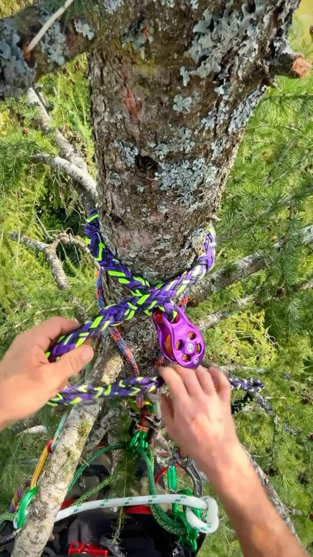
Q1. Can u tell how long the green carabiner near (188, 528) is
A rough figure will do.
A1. Approx. 12 cm

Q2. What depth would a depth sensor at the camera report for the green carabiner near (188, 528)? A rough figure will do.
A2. Approx. 88 cm

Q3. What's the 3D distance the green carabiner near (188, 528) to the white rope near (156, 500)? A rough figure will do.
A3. Approx. 9 cm

